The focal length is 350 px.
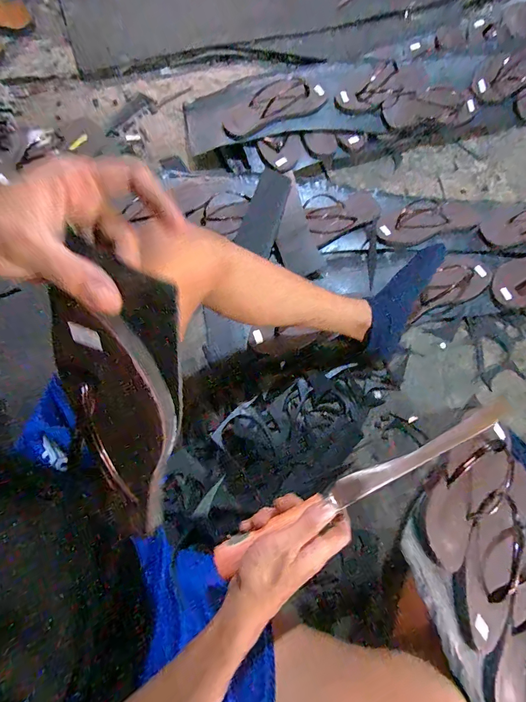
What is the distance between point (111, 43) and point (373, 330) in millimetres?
1313

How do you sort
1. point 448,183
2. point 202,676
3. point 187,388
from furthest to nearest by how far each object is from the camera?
point 448,183 → point 187,388 → point 202,676

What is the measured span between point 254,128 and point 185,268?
0.521m

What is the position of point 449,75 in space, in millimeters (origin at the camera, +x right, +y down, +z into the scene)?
(438, -645, 815)

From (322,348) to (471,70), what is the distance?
0.786 meters

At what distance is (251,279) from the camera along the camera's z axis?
1.475 feet

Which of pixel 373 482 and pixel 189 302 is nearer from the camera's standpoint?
pixel 373 482

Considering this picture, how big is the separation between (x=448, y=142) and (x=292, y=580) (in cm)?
95.1

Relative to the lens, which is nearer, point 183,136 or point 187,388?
point 187,388

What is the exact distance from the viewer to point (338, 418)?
599mm

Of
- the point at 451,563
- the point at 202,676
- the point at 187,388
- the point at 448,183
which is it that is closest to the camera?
the point at 202,676

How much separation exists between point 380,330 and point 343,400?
15.0 centimetres

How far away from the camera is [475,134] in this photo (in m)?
0.819

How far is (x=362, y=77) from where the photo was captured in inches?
30.61

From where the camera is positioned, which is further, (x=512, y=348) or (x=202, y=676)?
(x=512, y=348)

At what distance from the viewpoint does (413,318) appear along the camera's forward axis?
659 mm

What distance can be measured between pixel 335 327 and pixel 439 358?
229 mm

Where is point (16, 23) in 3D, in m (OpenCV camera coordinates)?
(-0.595, -0.790, 0.839)

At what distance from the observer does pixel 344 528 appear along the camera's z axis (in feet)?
1.165

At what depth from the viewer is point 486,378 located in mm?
641

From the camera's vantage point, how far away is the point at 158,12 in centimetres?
119.7

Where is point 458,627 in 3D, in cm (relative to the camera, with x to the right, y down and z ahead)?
(19.4, 27.3, 34.4)

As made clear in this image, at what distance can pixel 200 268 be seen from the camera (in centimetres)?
40.7
